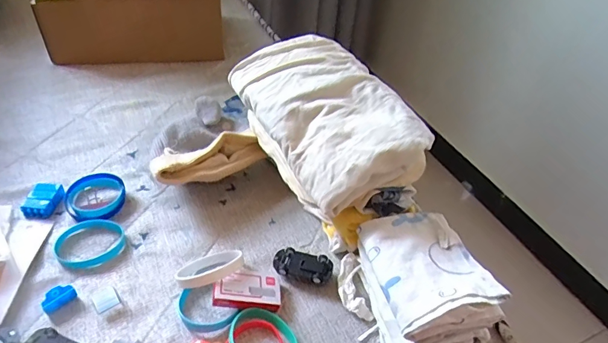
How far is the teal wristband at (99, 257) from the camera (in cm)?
48.0
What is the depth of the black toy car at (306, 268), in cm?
47.3
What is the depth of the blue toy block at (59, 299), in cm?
42.7
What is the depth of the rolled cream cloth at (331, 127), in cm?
51.5
